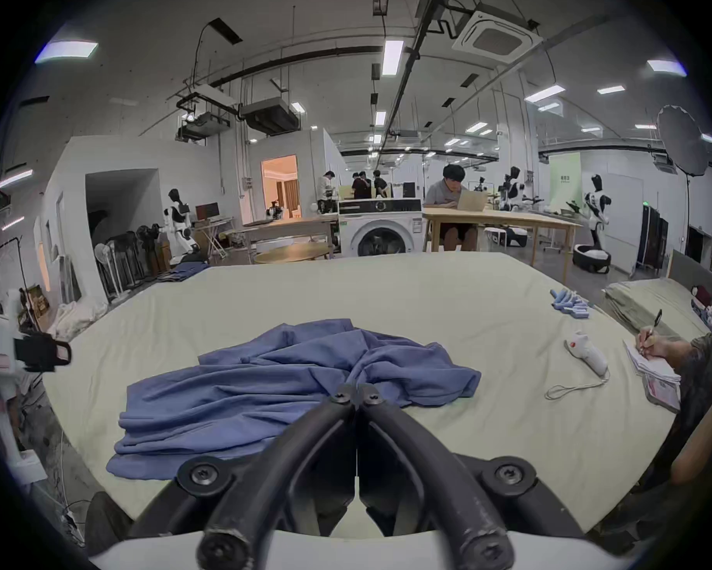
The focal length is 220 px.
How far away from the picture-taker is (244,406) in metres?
0.272

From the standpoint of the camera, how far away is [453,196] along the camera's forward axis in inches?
80.37

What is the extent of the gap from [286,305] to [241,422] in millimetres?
404

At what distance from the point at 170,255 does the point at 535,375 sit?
5.610 m

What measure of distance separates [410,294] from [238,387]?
20.19 inches

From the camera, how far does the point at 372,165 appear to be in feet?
24.395

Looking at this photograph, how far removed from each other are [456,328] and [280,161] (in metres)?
6.901

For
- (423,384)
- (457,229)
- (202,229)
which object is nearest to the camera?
(423,384)

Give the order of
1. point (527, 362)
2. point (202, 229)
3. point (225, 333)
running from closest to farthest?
point (527, 362), point (225, 333), point (202, 229)

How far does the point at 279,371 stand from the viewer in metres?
0.316

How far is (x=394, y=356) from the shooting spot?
1.047 feet

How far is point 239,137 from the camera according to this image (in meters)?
4.741

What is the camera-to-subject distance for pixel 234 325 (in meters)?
0.525

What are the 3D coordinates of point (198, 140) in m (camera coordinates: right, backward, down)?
(-4.428, -4.269, -4.087)

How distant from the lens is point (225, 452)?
204mm

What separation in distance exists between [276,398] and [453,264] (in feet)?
2.810

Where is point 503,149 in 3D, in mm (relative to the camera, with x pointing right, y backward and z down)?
(4311, -4690, -3976)

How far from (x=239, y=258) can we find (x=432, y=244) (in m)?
3.748

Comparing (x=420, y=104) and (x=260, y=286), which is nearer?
(x=260, y=286)

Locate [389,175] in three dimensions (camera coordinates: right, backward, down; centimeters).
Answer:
(120.8, -737.7, -400.8)

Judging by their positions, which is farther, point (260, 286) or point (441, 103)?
point (441, 103)

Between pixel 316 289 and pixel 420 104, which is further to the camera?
pixel 420 104

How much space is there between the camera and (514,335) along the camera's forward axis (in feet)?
1.315
